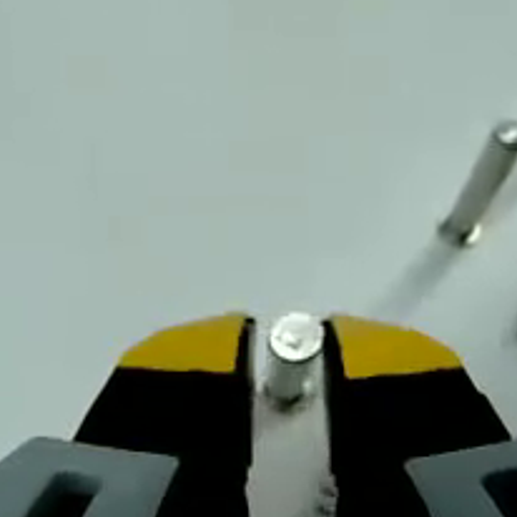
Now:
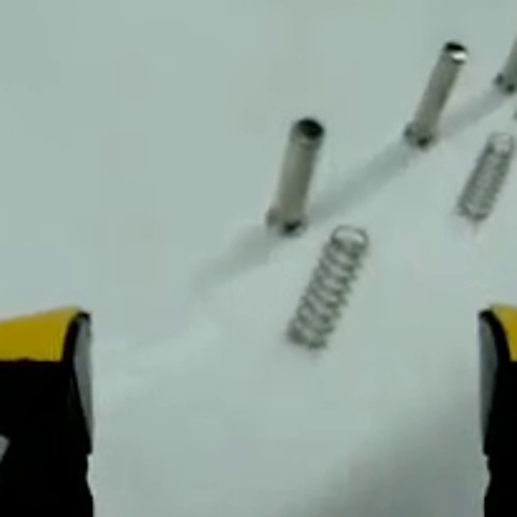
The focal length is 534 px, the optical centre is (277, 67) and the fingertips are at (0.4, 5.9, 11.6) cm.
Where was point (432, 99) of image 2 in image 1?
[480, 188]
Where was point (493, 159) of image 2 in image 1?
out of view
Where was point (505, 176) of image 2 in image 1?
out of view
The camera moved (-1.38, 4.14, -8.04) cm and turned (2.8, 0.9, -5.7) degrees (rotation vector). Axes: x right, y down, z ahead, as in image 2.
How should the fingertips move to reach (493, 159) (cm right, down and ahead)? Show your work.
In image 1: out of view, so can't triangulate
Estimated depth ≈ 24.7 cm
Right of the camera ≈ 10.7 cm
Down from the camera ≈ 4.6 cm
Offset = (right, down, depth) - fingertips = (10.7, 4.6, 24.7) - (0.4, 5.9, 11.6) = (10.3, -1.3, 13.1) cm
Would closing now pinch that exact spot? no
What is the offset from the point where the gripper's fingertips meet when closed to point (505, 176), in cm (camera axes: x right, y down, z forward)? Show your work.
In image 1: out of view, so can't triangulate
Estimated depth ≈ 24.6 cm
Right of the camera ≈ 11.4 cm
Down from the camera ≈ 5.5 cm
Offset = (right, down, depth) - fingertips = (11.4, 5.5, 24.6) - (0.4, 5.9, 11.6) = (11.0, -0.4, 13.0) cm
Would closing now pinch that exact spot? no
